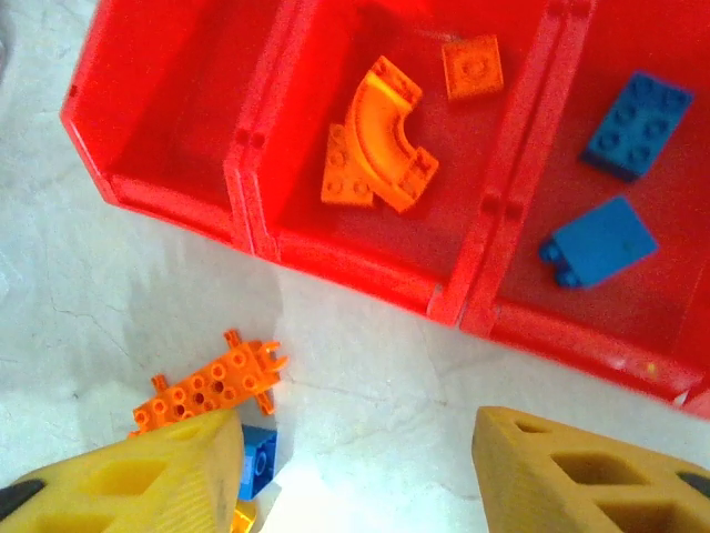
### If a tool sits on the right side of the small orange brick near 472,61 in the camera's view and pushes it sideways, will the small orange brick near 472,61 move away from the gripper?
No

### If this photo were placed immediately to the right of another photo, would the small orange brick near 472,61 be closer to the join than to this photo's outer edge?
No

